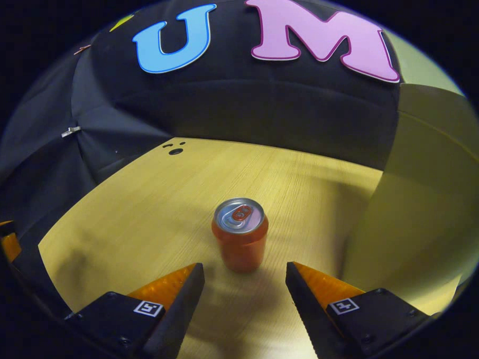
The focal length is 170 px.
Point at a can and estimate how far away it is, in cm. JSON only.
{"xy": [240, 234], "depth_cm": 16.3}
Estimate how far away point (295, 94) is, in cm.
33.4
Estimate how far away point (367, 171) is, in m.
0.42
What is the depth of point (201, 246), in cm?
26.5
